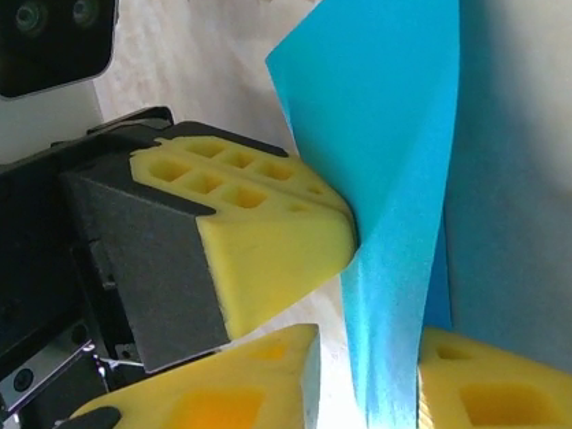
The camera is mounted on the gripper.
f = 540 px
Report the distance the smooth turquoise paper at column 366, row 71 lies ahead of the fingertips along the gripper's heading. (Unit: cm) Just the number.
4.4

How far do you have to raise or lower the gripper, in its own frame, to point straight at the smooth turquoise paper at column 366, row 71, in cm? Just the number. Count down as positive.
-3.6

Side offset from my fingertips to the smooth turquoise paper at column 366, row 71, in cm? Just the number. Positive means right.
0.1

